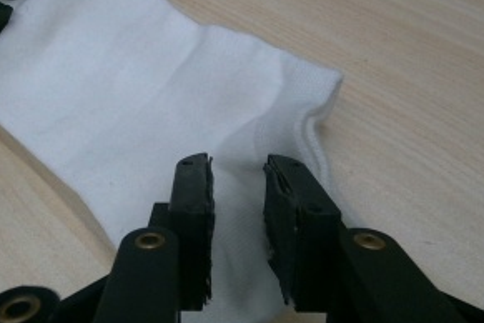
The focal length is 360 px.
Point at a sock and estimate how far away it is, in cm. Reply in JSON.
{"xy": [128, 104], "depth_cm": 12.6}
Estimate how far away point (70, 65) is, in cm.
14.0
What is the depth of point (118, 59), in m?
0.138
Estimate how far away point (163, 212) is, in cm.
8.0
